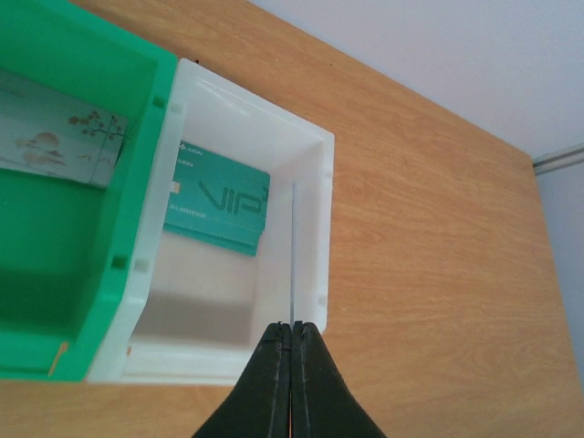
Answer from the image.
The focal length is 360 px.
white plastic bin pixel: column 315, row 274
thin teal plastic card position in the image: column 294, row 264
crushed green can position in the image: Not in view
